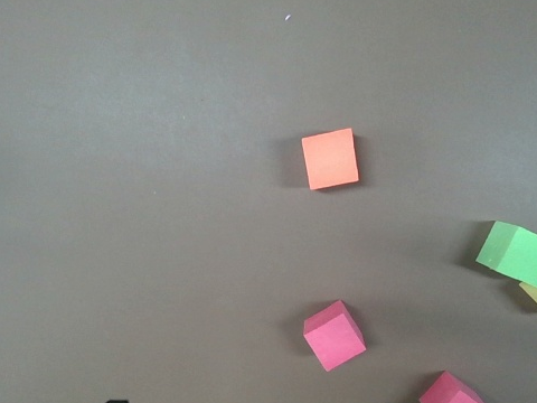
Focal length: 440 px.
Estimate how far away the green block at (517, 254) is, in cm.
51.9
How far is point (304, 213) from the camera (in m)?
0.588
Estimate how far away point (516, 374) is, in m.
0.623
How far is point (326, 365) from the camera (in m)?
0.571
